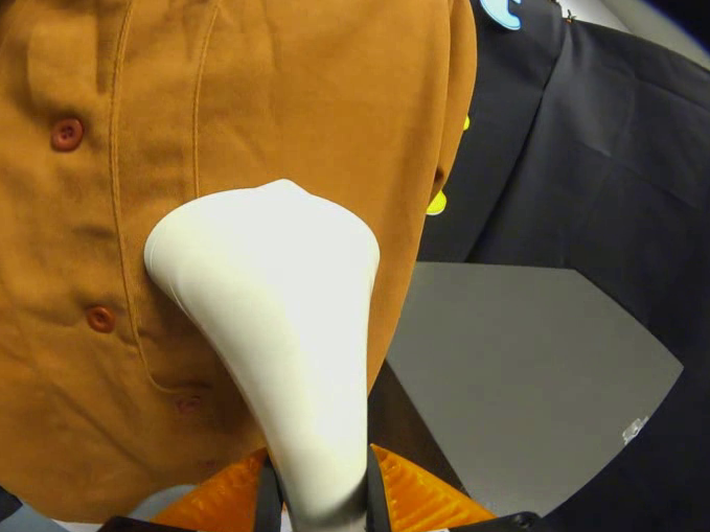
> Which one's further back, the grey panel seen at (526,376) or the shirt seen at (150,178)?
(A) the shirt (B) the grey panel
B
> I want to know how far the surface at (136,376) is from the camera.
(A) 235 mm (B) 143 mm
B
> Tell me which of the surface at (74,382) and the surface at (557,210) sits nearer to the lens.
(A) the surface at (557,210) (B) the surface at (74,382)
B
> In terms of depth, which comes first from the camera: the steamer seen at (285,334) or the surface at (478,260)?
(A) the steamer seen at (285,334) (B) the surface at (478,260)
A
> Which sits in front relative to the camera, the surface at (429,197) or the surface at (327,415)?
(A) the surface at (327,415) (B) the surface at (429,197)
A
> The surface at (72,274) — depth?
(A) 117 mm (B) 212 mm
A
> need distance the grey panel seen at (526,376) to the surface at (478,260)
(A) 904 mm (B) 1839 mm (C) 218 mm (D) 444 mm
A
> Give the 3D distance separating the shirt seen at (150,178) and the surface at (327,415).
(A) 45 mm (B) 76 mm (C) 128 mm (D) 215 mm
C
